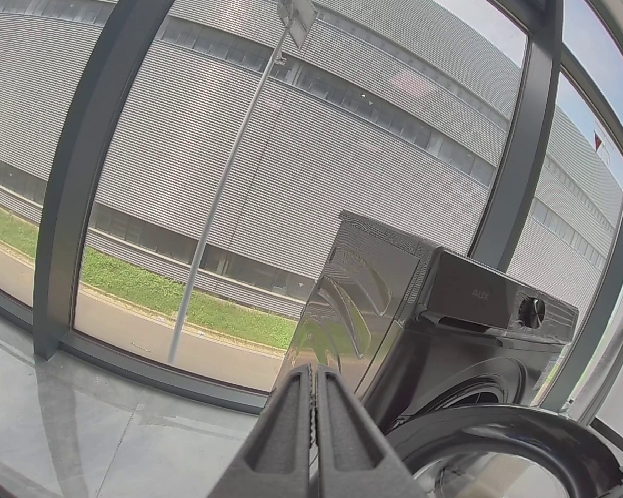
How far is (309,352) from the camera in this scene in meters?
0.648

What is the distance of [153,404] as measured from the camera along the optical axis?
81.8 cm

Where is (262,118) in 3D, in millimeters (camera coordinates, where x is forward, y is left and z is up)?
(813, 159, 418)

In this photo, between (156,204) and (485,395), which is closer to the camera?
(485,395)

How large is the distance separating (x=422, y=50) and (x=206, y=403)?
1.585 meters

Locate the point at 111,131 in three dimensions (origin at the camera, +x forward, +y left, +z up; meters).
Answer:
(0.713, 0.651, 0.369)

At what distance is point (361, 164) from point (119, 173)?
824 mm

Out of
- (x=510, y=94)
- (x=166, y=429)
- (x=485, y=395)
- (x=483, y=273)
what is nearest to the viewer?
(x=483, y=273)

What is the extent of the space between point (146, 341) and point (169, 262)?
335 millimetres

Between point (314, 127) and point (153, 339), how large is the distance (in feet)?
3.141

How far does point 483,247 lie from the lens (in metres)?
1.023

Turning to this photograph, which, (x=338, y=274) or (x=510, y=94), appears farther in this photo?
(x=510, y=94)

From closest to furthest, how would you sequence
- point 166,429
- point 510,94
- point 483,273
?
1. point 483,273
2. point 166,429
3. point 510,94

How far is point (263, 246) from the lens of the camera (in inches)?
35.78

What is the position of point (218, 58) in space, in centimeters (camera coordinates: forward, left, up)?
(73.7, 30.4, 61.7)

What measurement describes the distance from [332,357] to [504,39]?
150.9 centimetres

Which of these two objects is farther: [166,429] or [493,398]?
[166,429]

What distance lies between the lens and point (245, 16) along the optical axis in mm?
711

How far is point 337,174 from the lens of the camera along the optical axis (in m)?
0.898

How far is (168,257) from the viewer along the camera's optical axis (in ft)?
2.831

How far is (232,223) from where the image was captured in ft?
2.868

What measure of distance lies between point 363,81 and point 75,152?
0.946 metres

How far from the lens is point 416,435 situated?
0.377m
